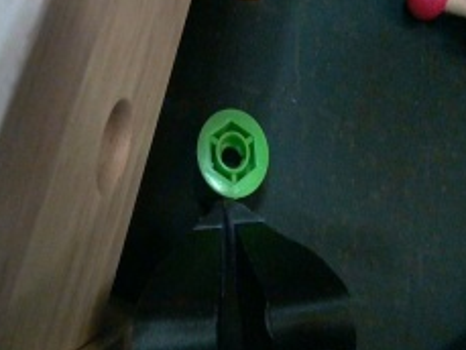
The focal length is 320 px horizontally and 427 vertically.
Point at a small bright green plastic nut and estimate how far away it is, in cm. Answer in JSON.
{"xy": [233, 147], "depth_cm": 16.0}
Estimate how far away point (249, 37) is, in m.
0.178
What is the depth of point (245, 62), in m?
0.176
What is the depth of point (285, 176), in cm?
16.5
